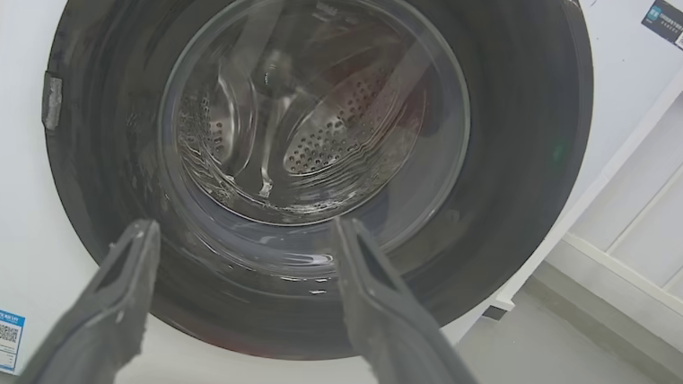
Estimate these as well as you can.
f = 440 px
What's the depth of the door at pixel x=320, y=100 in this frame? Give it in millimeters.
481 mm, roughly.
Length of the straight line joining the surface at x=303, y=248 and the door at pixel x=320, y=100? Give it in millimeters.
177 mm or so.
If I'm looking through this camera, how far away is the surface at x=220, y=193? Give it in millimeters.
Depth: 507 mm.
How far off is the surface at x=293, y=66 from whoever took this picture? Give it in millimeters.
452 mm or so.
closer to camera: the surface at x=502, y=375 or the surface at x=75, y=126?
It's the surface at x=75, y=126.
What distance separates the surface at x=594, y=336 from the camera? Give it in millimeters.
The camera is 1727 mm from the surface at x=594, y=336.
